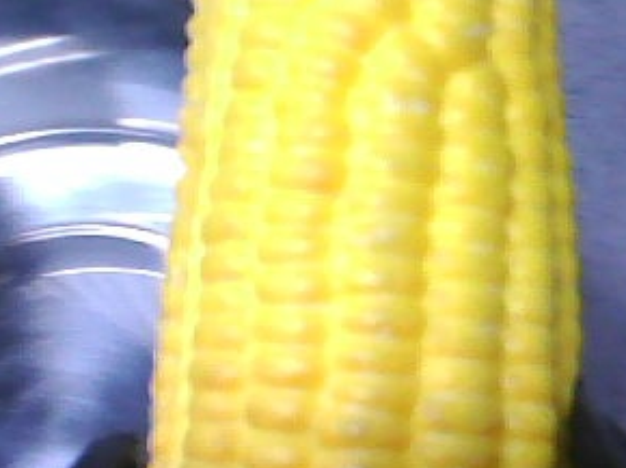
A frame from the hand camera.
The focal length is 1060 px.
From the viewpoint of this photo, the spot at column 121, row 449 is 3.9 in away.
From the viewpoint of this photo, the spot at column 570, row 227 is 4.2 in away.
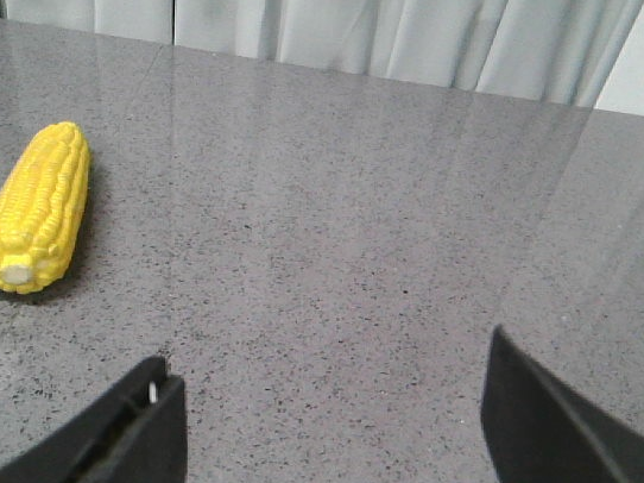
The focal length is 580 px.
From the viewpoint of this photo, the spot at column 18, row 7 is 26.7 in away.
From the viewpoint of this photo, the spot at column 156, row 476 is 4.0 in away.
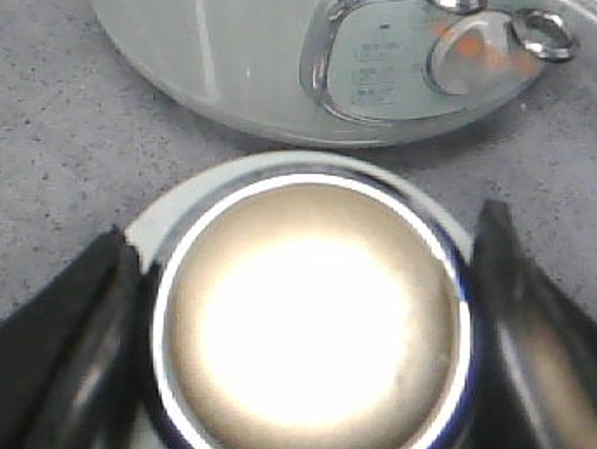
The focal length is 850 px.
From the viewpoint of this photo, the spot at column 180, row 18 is 12.7 in away.
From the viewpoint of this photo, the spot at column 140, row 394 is 4.4 in away.
